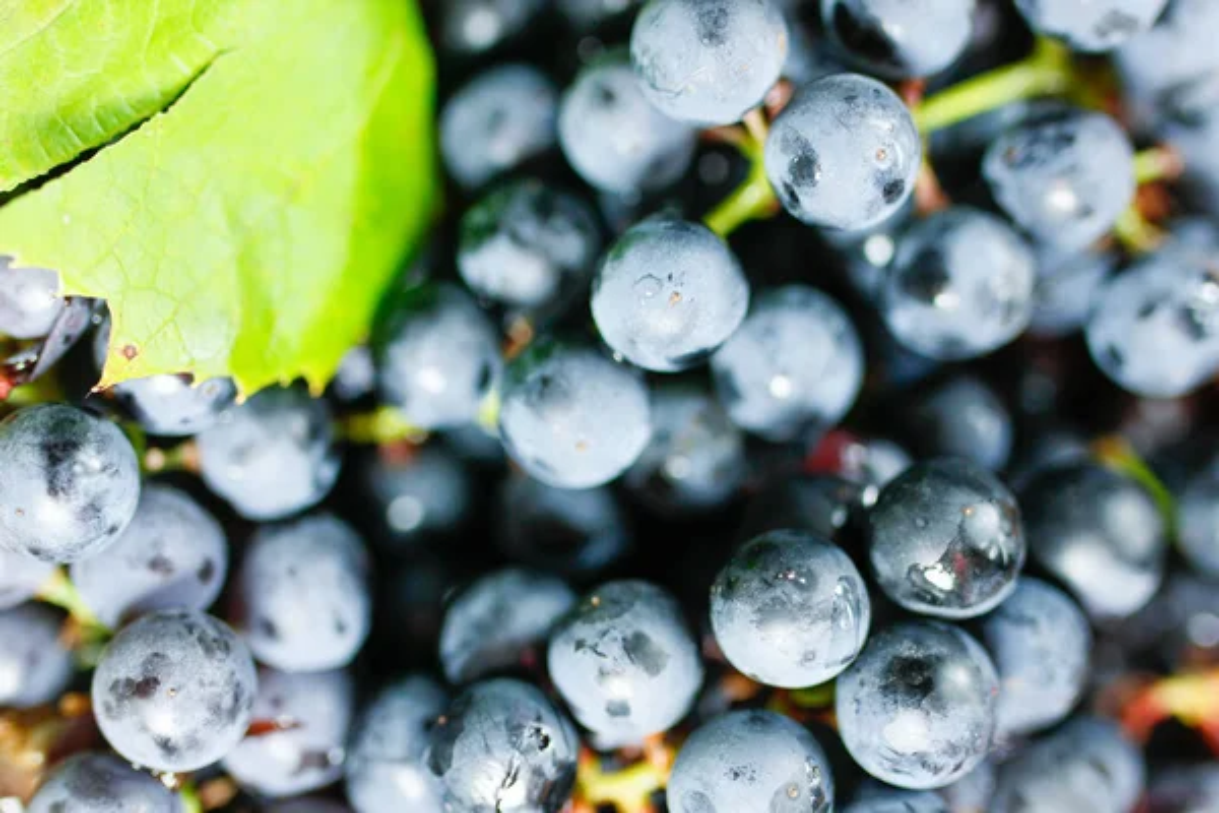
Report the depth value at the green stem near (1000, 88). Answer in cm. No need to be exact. Roughly 17cm
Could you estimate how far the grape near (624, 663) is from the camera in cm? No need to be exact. Roughly 15cm
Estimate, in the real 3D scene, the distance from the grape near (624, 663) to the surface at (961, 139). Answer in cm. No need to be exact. Roughly 7cm
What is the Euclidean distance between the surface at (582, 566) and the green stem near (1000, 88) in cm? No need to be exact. Roughly 6cm
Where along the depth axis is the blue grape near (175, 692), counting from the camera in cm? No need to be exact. Roughly 15cm
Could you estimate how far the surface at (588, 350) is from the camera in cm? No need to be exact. Roughly 16cm
